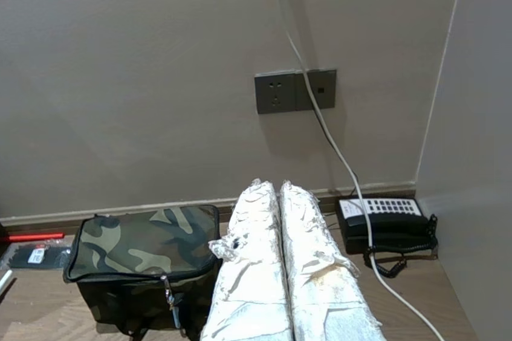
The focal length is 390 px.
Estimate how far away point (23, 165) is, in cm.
97.4
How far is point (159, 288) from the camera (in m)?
0.775
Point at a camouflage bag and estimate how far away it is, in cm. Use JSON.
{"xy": [143, 265], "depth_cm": 78.5}
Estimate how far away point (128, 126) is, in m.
0.905
